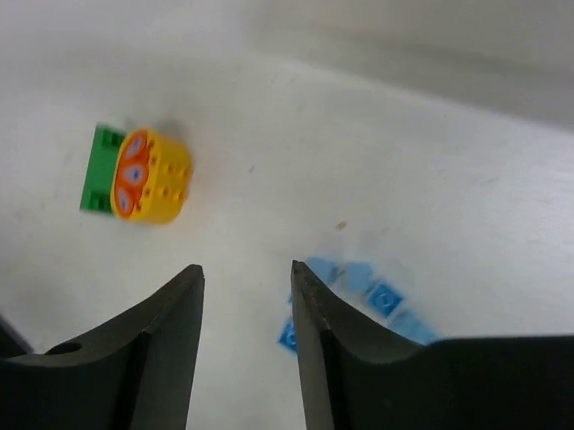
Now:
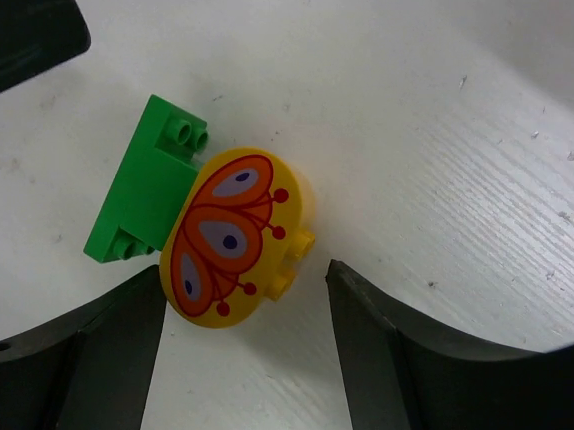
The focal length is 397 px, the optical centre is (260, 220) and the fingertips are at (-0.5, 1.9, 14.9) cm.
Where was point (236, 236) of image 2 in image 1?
[137, 170]
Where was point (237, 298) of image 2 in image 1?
[143, 199]
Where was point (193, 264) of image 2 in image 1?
[124, 191]
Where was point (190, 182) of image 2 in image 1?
[117, 156]
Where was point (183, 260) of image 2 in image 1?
[119, 192]
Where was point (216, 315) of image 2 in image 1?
[136, 211]
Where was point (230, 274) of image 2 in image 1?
[138, 189]
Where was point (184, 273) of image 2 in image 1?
[121, 197]
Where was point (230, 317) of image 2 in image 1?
[142, 210]
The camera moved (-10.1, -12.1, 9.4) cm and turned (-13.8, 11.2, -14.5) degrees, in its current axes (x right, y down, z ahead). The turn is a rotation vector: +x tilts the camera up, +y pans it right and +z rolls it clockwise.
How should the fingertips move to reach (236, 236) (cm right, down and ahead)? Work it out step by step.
Match in image 1: (137, 170)
Lens distortion: small
Without the rotation = (137, 170) rotated by (13.8, -11.2, 14.5) degrees = (65, 13)
Shift in y = 13 - 236 = -223 px
Pixels from centre = 13 - 220 = -207 px
Depth = (focal length * move down - pixels from centre * move ahead) / shift = (397 * (-12.1) - (-207) * 9.4) / (-223) = (-4803.7 - (-1945.8)) / (-223) = -2857.9 / (-223) = 12.8 cm
Right of the camera = (x - centre x) * depth / focal length = (236 - 260) * 12.8 / 397 = -0.8 cm
Down from the camera = (y - centre y) * depth / focal length = (236 - 220) * 12.8 / 397 = 0.5 cm
From the fingertips = (right, down, depth) - fingertips = (-0.8, 0.5, 12.8) - (-0.5, 1.9, 14.9) = (-0.3, -1.4, -2.1) cm
Between the fingers? no
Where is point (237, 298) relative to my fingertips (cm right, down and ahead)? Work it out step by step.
Match in image 1: (143, 199)
Lens distortion: small
Without the rotation = (143, 199) rotated by (13.8, -11.2, 14.5) degrees = (67, 50)
Shift in y = 50 - 298 = -248 px
Pixels from centre = 50 - 220 = -170 px
Depth = (focal length * move down - pixels from centre * move ahead) / shift = (397 * (-12.1) - (-170) * 9.4) / (-248) = (-4803.7 - (-1598)) / (-248) = -3205.7 / (-248) = 12.9 cm
Right of the camera = (x - centre x) * depth / focal length = (237 - 260) * 12.9 / 397 = -0.7 cm
Down from the camera = (y - centre y) * depth / focal length = (298 - 220) * 12.9 / 397 = 2.5 cm
From the fingertips = (right, down, depth) - fingertips = (-0.7, 2.5, 12.9) - (-0.5, 1.9, 14.9) = (-0.2, 0.6, -2.0) cm
Between the fingers? maybe
